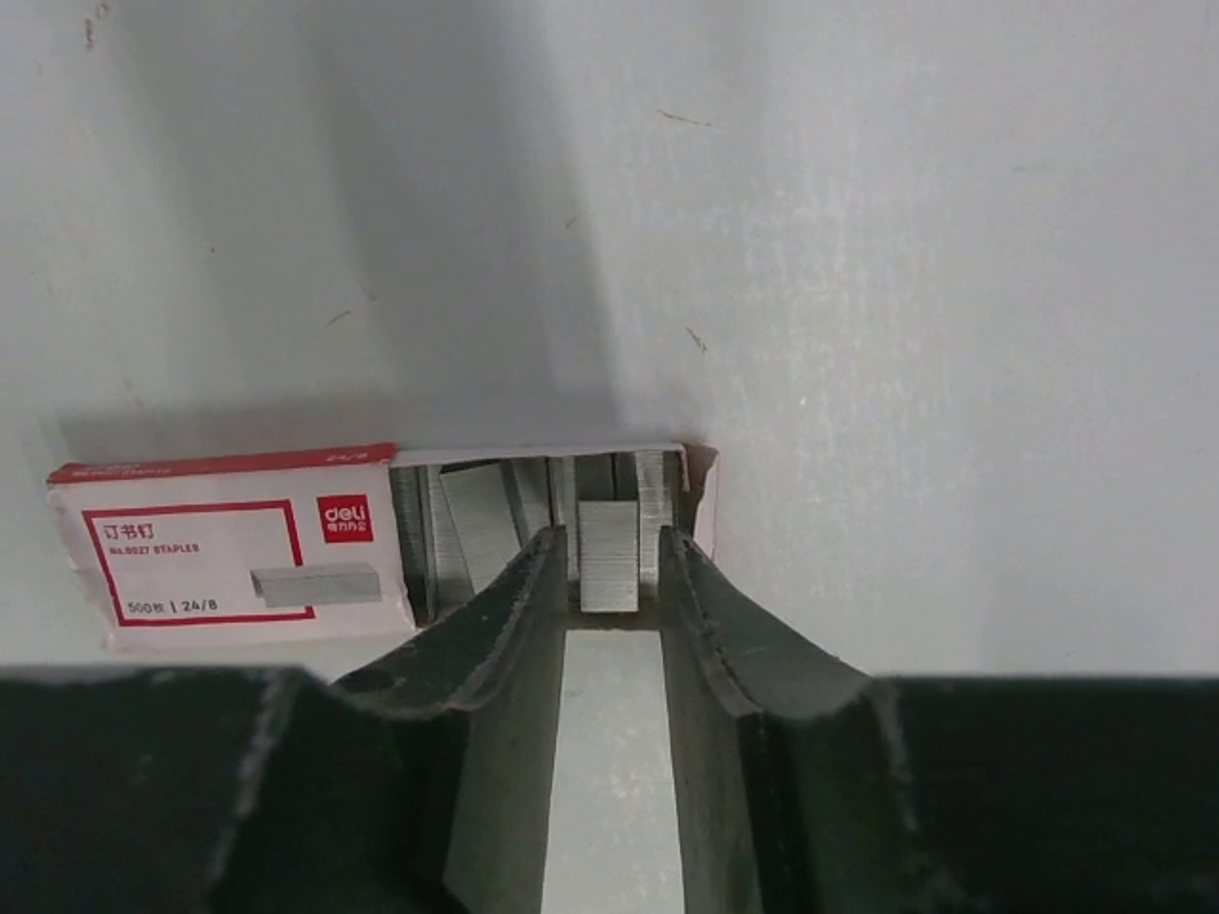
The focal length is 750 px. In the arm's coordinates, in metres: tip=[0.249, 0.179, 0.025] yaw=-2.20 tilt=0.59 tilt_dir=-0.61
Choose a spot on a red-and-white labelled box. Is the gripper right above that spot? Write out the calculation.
Red-and-white labelled box: at (256, 547)
Spot straight below the gripper: (612, 540)
Error right in the image ~ -0.070 m
Error up in the image ~ 0.001 m
Image right, in the arm's axes = (cos(yaw), sin(yaw)) = (cos(-2.20), sin(-2.20)) = (-0.589, -0.808)
Image up, in the arm's axes = (-sin(yaw), cos(yaw)) = (0.808, -0.589)
Move = error right * image right + error up * image up = -0.070 * (-0.589, -0.808) + 0.001 * (0.808, -0.589) = (0.042, 0.056) m
New position = tip + move = (0.249, 0.179) + (0.042, 0.056) = (0.291, 0.235) m
Distance to move = sqrt(0.042**2 + 0.056**2) = 0.070 m
Lined up (within 0.02 m)? 0.070 >= 0.02, so no
